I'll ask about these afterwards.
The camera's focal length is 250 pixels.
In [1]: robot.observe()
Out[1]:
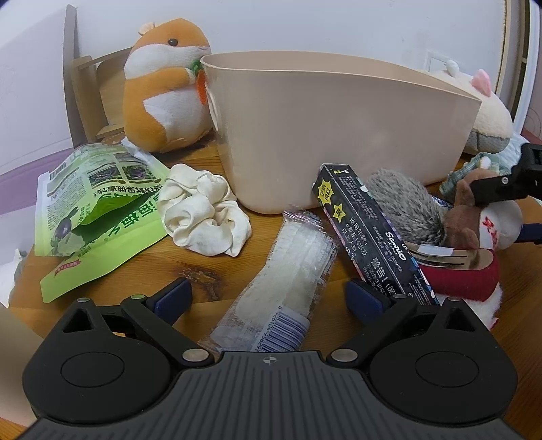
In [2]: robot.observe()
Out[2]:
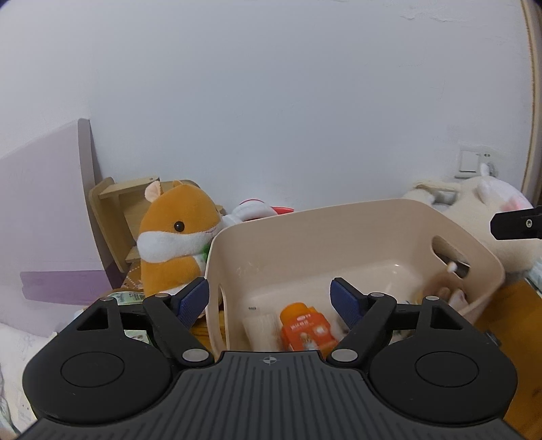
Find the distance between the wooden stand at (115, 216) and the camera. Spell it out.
forty-one centimetres
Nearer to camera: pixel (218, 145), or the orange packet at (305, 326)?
the orange packet at (305, 326)
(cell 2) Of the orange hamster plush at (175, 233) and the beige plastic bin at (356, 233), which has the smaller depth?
the orange hamster plush
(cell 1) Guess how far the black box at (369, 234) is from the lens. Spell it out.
thirteen centimetres
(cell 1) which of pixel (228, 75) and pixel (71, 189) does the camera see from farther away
pixel (71, 189)
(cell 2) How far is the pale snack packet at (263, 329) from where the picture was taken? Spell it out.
twenty-seven centimetres
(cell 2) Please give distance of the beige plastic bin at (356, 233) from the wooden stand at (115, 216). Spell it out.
forty-two centimetres
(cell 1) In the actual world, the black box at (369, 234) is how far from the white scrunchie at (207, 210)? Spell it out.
ten centimetres
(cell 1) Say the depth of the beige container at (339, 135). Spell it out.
sixteen centimetres
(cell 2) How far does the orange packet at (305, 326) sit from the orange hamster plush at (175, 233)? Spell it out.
seventeen centimetres
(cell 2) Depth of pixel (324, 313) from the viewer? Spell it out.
thirty-one centimetres
